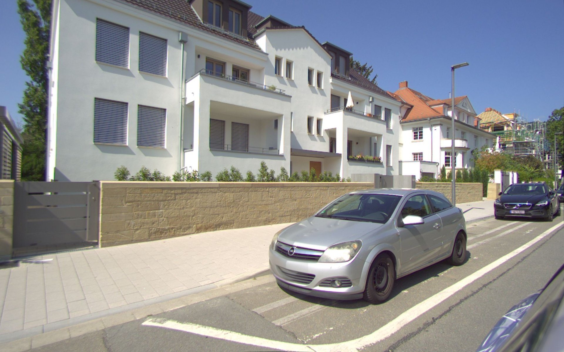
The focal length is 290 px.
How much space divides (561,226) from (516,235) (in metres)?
3.01

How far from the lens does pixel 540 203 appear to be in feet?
36.0

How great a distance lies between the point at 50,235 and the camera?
667 centimetres

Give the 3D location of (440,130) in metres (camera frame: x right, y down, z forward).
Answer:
(18.32, -4.60, 33.01)

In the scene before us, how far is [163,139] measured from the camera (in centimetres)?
1270

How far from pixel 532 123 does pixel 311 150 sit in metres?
58.4

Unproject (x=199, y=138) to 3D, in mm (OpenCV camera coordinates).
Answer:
(-3252, -1337, 12030)

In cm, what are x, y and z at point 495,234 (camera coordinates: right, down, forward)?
(628, 173, 842)

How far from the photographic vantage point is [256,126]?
53.5 ft

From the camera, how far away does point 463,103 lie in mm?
39054

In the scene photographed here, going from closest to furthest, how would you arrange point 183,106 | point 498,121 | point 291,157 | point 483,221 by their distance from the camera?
1. point 483,221
2. point 183,106
3. point 291,157
4. point 498,121

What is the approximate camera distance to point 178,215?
7000 millimetres

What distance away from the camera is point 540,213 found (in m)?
10.9

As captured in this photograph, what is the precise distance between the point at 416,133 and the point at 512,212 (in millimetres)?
25718

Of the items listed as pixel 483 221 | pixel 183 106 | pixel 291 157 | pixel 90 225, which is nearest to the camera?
pixel 90 225

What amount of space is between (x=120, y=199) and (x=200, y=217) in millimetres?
1875

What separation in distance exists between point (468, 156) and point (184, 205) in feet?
119

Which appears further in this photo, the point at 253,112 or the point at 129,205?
the point at 253,112

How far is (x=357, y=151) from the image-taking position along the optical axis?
22.2 meters

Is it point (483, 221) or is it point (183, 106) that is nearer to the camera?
point (483, 221)

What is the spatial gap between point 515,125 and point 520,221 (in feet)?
175

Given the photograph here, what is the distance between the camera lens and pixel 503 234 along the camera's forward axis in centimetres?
837

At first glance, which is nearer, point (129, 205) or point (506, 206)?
point (129, 205)
